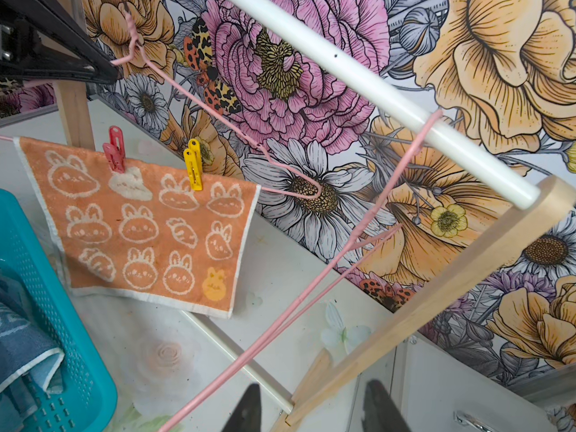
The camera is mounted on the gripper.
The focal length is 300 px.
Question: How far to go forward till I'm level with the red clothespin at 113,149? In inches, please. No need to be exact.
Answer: Roughly 10 in.

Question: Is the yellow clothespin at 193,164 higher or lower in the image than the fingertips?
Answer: In the image, the yellow clothespin at 193,164 appears higher than the fingertips.

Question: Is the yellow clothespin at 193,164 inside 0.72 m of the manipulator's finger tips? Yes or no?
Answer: Yes.

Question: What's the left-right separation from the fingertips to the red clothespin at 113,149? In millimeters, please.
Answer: Roughly 218 mm left.

